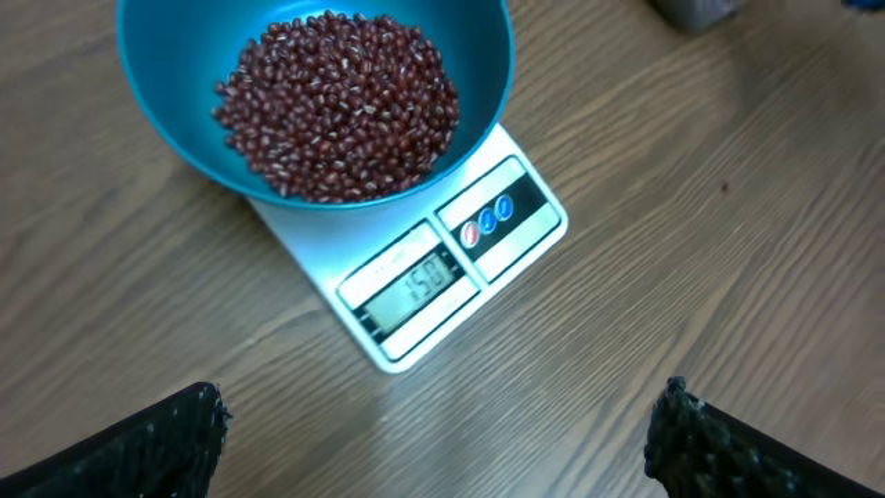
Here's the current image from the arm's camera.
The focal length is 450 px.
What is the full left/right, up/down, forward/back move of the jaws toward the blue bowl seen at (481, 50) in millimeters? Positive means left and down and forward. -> (-20, -63, 186)
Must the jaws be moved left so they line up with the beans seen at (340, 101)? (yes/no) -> yes
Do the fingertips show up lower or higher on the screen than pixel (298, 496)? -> higher
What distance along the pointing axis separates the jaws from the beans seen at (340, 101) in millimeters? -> 176
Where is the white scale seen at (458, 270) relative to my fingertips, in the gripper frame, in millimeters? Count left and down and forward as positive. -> (-8, 58, 167)
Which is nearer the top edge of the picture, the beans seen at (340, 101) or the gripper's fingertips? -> the beans seen at (340, 101)
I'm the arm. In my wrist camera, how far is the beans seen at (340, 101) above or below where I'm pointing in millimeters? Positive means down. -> -39
